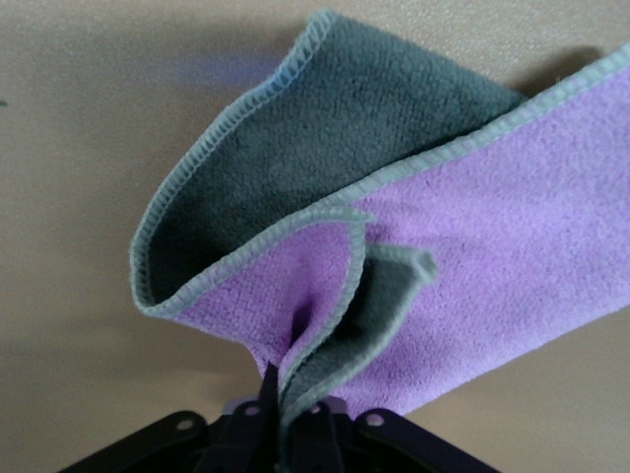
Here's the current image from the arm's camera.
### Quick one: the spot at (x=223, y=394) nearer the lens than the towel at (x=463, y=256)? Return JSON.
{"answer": false}

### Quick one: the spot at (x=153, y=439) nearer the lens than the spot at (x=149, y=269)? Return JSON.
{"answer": true}

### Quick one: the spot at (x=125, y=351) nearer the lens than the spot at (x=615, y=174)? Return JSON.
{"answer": false}

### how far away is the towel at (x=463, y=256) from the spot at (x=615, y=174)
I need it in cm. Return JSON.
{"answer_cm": 5.2}

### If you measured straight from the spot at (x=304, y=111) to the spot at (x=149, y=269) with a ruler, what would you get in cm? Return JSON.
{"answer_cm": 7.5}

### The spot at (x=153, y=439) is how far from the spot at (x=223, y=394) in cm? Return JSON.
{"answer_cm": 7.3}

